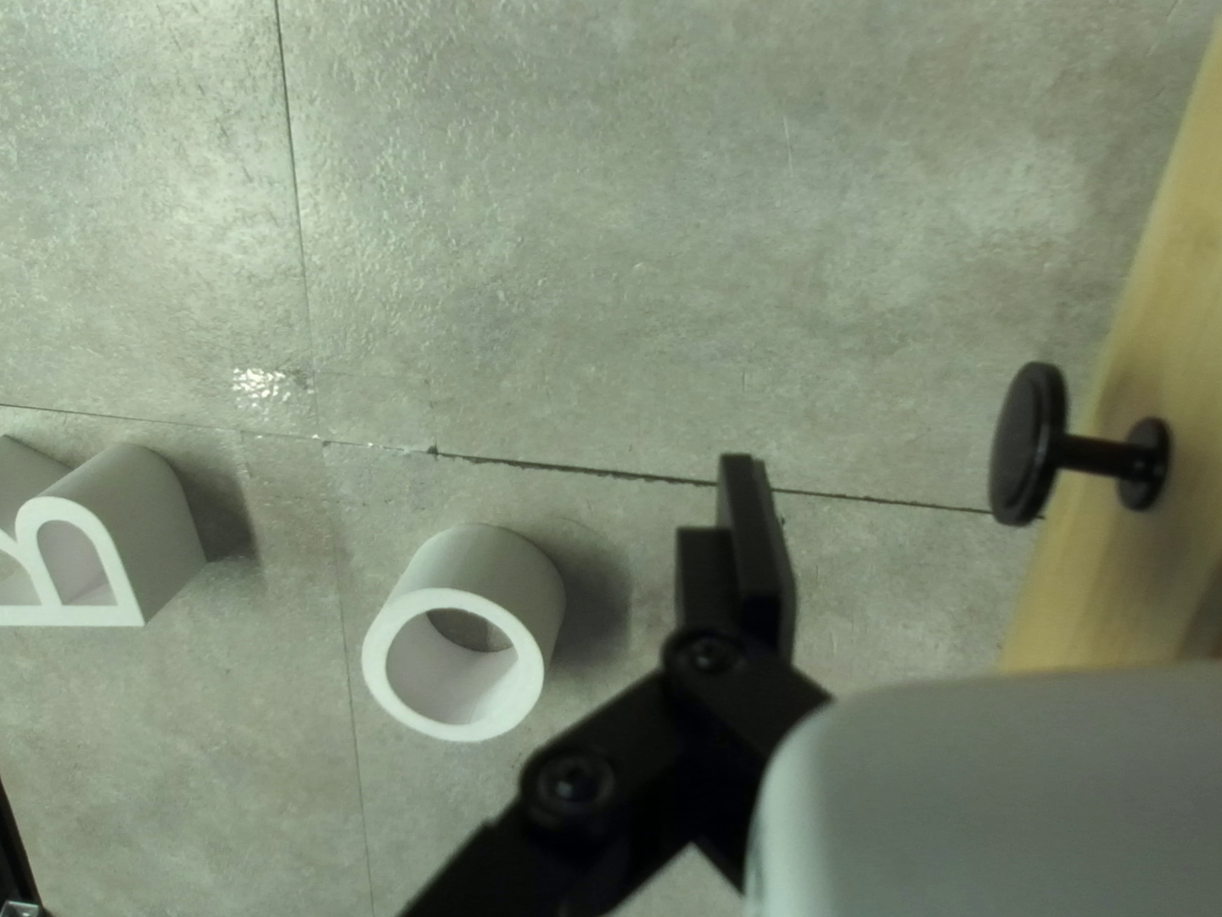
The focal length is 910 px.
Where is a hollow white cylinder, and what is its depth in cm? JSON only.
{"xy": [462, 692], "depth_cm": 33.2}
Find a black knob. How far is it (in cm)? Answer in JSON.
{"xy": [1033, 447], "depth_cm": 15.9}
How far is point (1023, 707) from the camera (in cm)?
7.8
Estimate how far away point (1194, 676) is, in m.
0.081
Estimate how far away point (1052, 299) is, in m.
0.270
